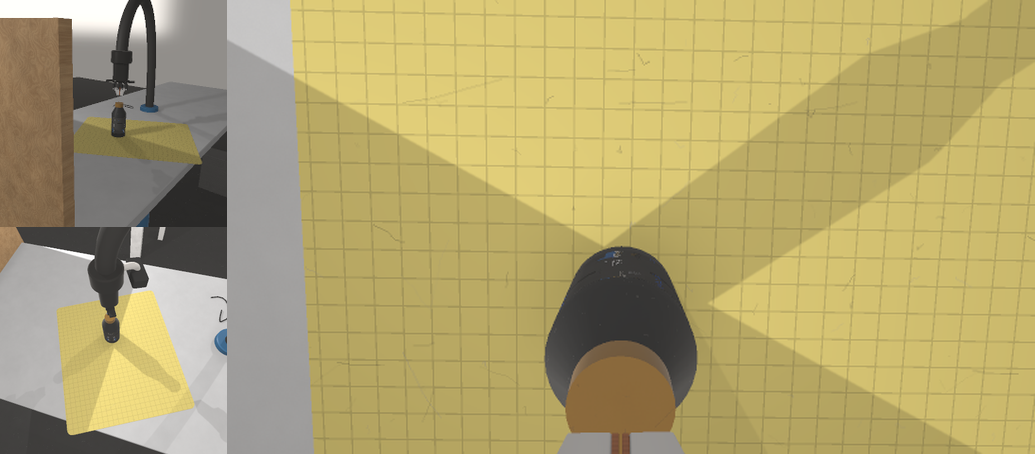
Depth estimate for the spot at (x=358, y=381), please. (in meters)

0.266 m.

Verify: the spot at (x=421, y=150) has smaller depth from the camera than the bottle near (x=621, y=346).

No.

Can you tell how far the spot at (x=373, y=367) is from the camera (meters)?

0.266 m.

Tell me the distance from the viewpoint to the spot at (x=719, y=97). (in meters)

0.253 m.

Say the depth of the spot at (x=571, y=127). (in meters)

0.253 m.

